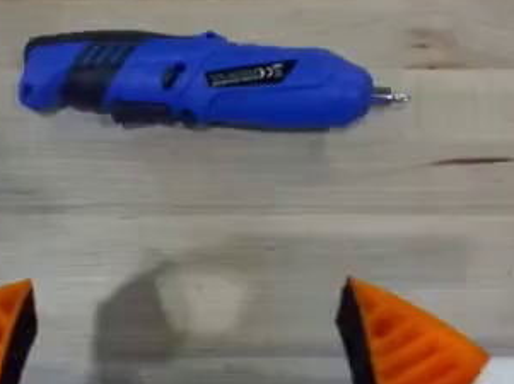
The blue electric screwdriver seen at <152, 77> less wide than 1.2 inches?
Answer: No
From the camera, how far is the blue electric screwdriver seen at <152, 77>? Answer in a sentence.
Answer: The blue electric screwdriver seen at <152, 77> has a depth from the camera of 35.4 centimetres.
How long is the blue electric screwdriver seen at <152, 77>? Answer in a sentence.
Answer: At full length, the blue electric screwdriver seen at <152, 77> measures close to 20.1 centimetres.
